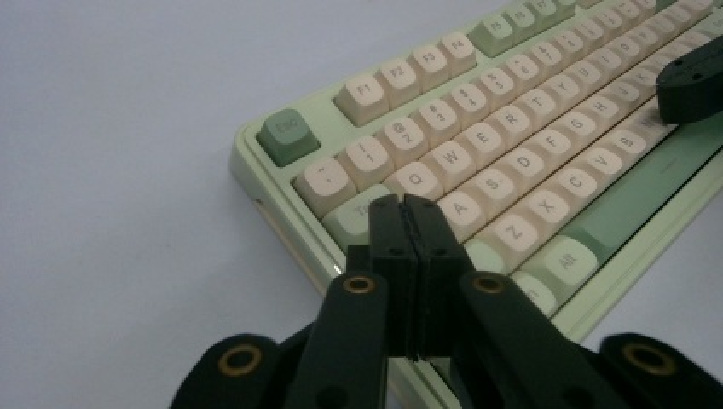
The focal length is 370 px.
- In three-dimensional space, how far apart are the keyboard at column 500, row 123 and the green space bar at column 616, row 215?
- 5.7 centimeters
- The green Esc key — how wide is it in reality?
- 2.0 centimeters
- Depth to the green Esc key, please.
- 14.0 centimeters
